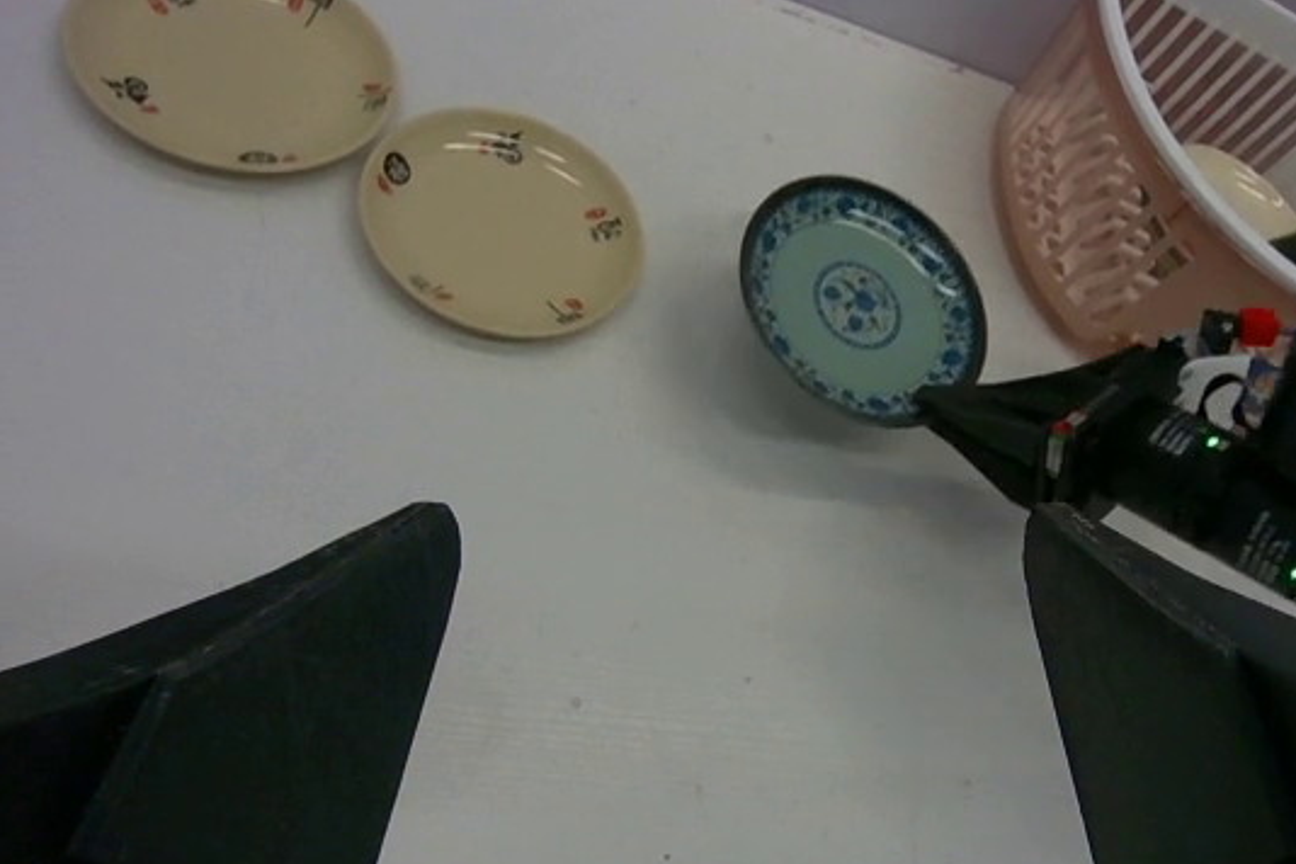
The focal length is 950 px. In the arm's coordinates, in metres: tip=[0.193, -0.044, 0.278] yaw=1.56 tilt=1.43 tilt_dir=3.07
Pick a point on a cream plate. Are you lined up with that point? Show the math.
Cream plate: at (503, 224)
Where the gripper would land if lowered straight down: (467, 793)
Error right in the image ~ -0.028 m (measured parallel to the ground, though from here the point appears right of the landing spot)
Error up in the image ~ 0.288 m
Image right, in the arm's axes = (cos(yaw), sin(yaw)) = (cos(1.56), sin(1.56)) = (0.011, 1.000)
Image up, in the arm's axes = (-sin(yaw), cos(yaw)) = (-1.000, 0.011)
Move = error right * image right + error up * image up = -0.028 * (0.011, 1.000) + 0.288 * (-1.000, 0.011) = (-0.288, -0.025) m
New position = tip + move = (0.193, -0.044) + (-0.288, -0.025) = (-0.095, -0.069) m
Distance to move = sqrt((-0.288)**2 + (-0.025)**2) = 0.289 m
Lined up (within 0.02 m)? 0.289 >= 0.02, so no
